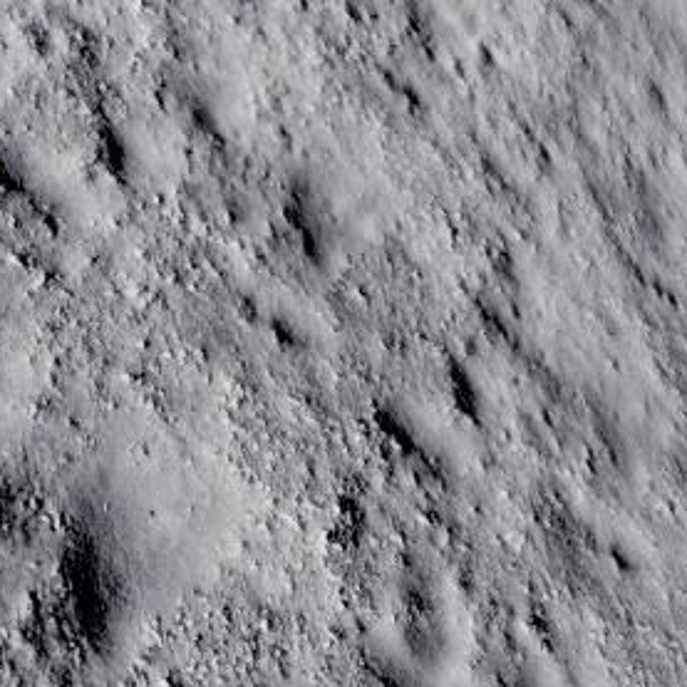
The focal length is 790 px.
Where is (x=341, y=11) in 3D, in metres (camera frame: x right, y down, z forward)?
(-0.04, -4.09, 9.98)

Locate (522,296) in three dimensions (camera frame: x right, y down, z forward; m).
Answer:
(2.05, -0.52, 9.22)

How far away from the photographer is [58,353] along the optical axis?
6.19 metres

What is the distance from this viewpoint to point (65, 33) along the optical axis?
25.4 feet

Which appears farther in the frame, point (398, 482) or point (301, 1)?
point (301, 1)

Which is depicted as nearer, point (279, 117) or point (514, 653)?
point (514, 653)

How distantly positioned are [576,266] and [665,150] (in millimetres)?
3726

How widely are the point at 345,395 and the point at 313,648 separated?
2.29 metres

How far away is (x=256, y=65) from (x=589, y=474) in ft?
18.7

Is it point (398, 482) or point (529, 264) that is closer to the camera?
point (398, 482)

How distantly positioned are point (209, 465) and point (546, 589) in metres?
3.43

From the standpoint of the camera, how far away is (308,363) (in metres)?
7.29

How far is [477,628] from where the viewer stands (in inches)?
268

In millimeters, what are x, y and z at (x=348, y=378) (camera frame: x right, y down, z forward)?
(41, 340, 7437)

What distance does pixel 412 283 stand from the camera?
27.8ft

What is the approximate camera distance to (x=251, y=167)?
320 inches

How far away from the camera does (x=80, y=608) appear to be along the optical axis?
5.38 m

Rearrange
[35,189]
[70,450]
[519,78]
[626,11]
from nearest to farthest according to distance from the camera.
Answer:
[70,450], [35,189], [519,78], [626,11]

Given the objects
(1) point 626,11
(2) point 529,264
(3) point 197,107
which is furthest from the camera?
(1) point 626,11

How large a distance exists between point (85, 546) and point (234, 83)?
17.0 feet

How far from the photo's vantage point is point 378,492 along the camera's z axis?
275 inches

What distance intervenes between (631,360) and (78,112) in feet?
22.3

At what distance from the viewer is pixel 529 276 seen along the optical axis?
31.0ft
